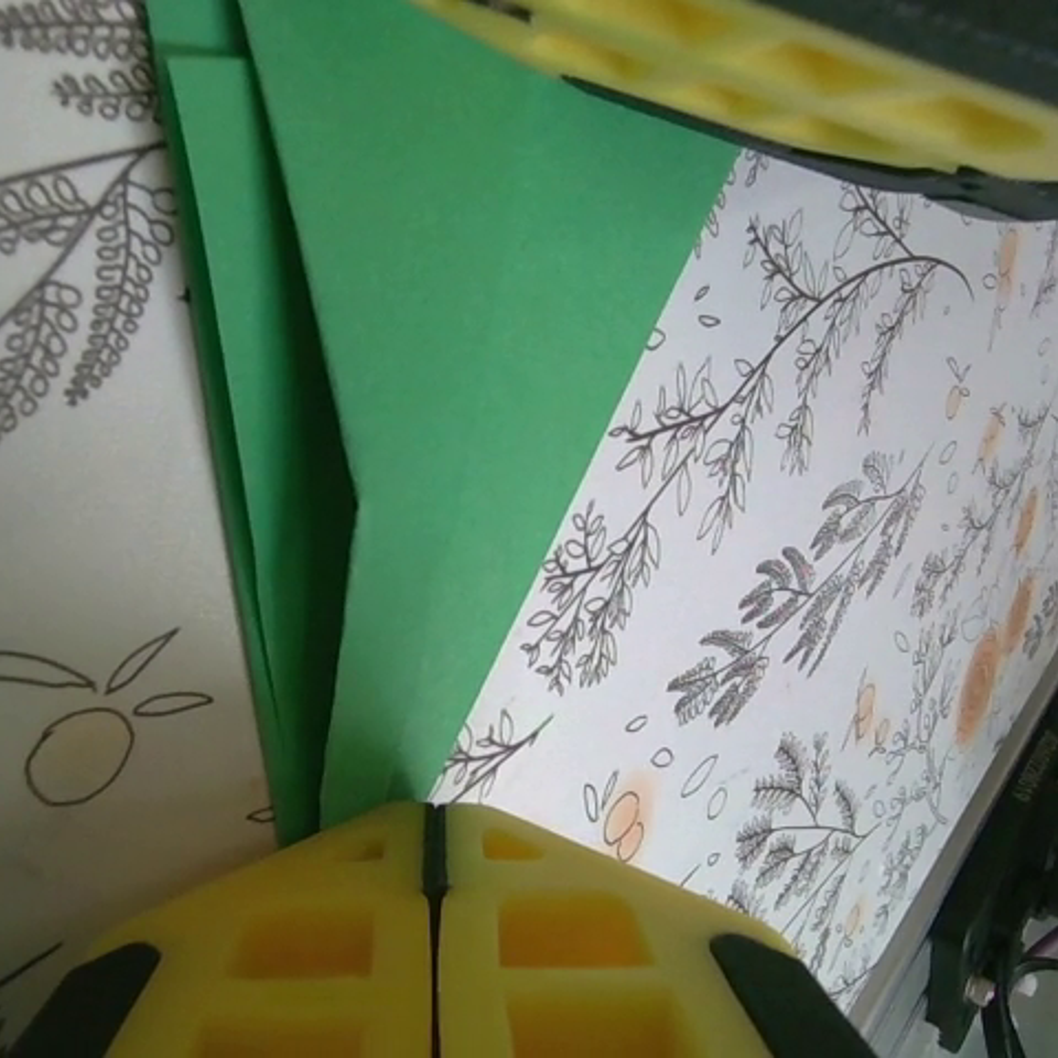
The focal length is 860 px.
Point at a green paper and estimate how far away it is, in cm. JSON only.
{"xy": [285, 486], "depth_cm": 7.5}
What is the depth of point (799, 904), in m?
0.19
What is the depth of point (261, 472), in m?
0.07
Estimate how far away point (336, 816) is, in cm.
8.7
